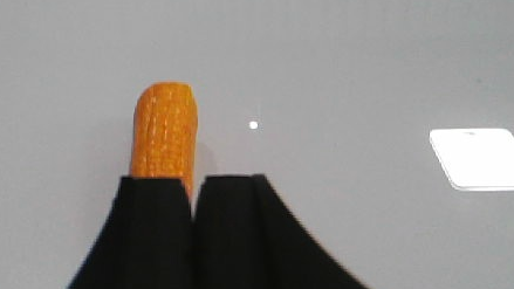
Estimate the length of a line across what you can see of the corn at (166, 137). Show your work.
Actual size ~ 3.9 cm
Opposite edges: (133, 135), (194, 140)
Size in pixels = sqrt((194 - 133)**2 + (140 - 135)**2) = 61 px
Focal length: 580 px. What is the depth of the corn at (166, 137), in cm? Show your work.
Distance from the camera = focal length * actual size / size in pixels = 580 * 3.9 / 61 = 37.1 cm
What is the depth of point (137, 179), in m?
0.11
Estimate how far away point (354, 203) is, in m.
0.36
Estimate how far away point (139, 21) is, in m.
0.61
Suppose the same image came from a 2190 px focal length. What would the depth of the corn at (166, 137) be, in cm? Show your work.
Distance from the camera = focal length * actual size / size in pixels = 2190 * 3.9 / 61 = 140.0 cm
